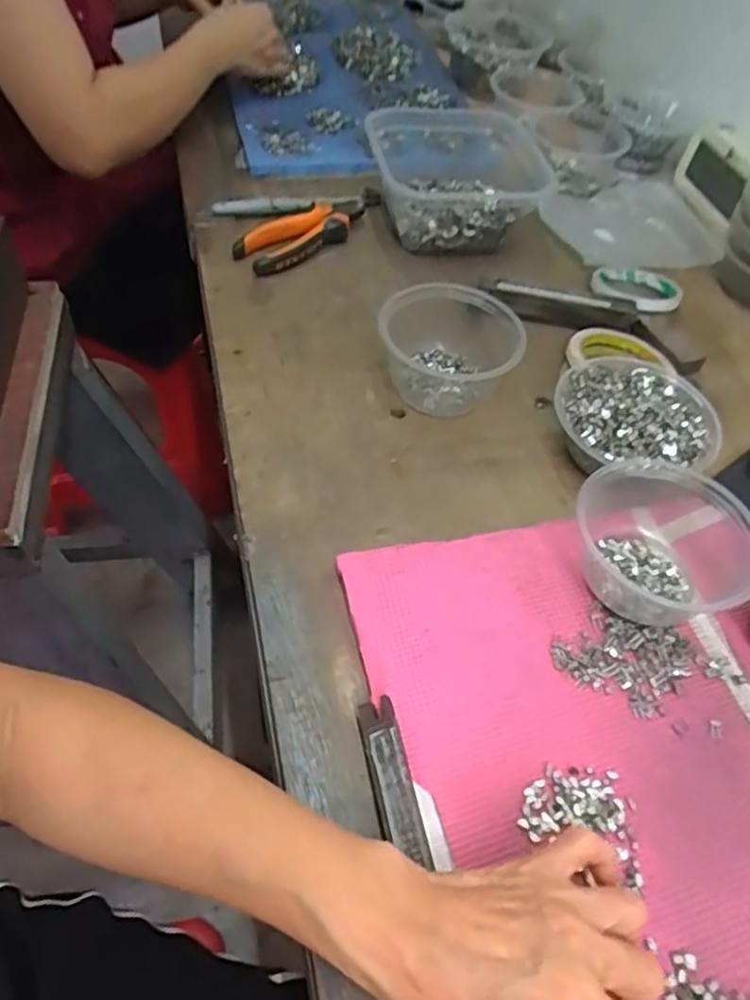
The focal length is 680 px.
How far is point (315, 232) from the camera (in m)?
0.680
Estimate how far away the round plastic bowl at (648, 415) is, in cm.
53.5
